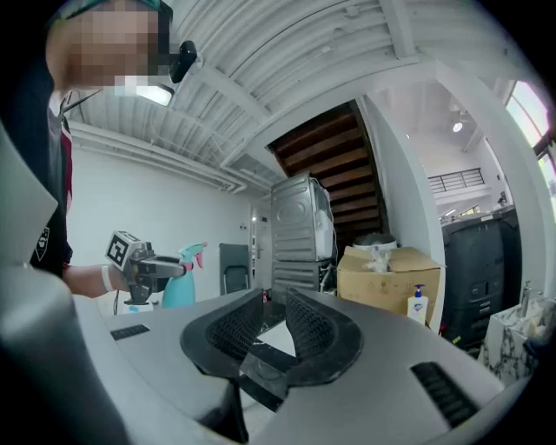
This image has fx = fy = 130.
| the spot at pixel (261,249) range from camera | 3.1 m |
| depth at the spot at pixel (386,158) | 1.2 m |
| d(the bottle at (180,282), the spot at pixel (181,234)) | 2.1 m |
| nearer of the bottle at (180,282) and the spot at pixel (181,234) | The bottle at (180,282) |
| depth reading for the spot at pixel (369,244) | 1.3 m |
| camera depth of the spot at pixel (380,182) | 2.0 m |
